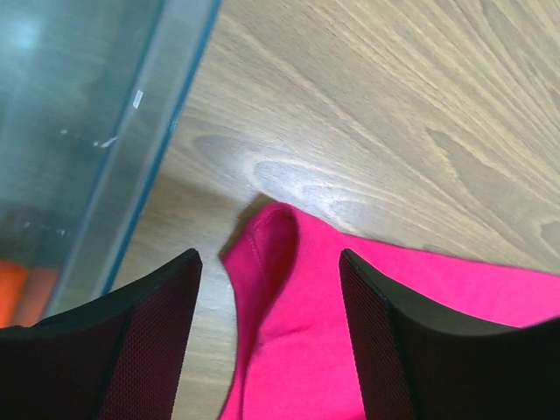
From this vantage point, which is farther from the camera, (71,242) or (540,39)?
(540,39)

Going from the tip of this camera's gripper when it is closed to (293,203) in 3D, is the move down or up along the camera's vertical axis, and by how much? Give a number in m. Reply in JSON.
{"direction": "up", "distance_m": 0.023}

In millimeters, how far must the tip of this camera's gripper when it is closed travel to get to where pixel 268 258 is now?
55

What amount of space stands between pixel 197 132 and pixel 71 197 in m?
0.065

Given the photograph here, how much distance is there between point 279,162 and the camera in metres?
0.194

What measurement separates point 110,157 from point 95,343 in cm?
11.2

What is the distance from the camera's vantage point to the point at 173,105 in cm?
16.3

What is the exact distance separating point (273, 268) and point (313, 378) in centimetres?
9.5

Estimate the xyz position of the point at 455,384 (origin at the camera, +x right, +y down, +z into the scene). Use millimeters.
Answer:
(28, 28, 56)

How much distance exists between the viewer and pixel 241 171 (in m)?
0.186

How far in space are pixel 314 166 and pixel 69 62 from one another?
0.426 feet

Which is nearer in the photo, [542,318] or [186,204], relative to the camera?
[186,204]

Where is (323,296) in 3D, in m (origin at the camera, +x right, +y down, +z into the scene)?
(0.027, 0.054, 0.228)

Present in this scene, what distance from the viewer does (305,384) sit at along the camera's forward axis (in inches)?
9.48

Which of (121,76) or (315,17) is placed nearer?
(121,76)

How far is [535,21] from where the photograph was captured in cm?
25.6

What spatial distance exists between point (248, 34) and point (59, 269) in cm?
14.5

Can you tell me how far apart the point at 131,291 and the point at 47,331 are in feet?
0.112

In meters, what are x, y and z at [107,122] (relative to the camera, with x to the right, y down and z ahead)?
(-0.079, -0.042, 0.153)

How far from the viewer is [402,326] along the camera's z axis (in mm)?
74

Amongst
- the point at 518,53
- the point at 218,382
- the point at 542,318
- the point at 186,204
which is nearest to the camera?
the point at 186,204

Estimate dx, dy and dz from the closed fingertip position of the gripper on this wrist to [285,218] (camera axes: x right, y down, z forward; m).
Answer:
(0.008, -0.014, 0.052)

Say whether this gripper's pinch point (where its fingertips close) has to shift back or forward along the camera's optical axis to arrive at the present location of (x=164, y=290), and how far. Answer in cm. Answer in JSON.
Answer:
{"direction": "back", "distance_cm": 4.4}

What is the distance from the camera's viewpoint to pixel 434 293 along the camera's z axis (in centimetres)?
27.1

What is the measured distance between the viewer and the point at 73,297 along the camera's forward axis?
164 mm

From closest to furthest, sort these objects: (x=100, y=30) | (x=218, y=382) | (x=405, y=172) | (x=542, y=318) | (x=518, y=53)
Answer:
(x=100, y=30) → (x=218, y=382) → (x=405, y=172) → (x=518, y=53) → (x=542, y=318)

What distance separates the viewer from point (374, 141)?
0.716 ft
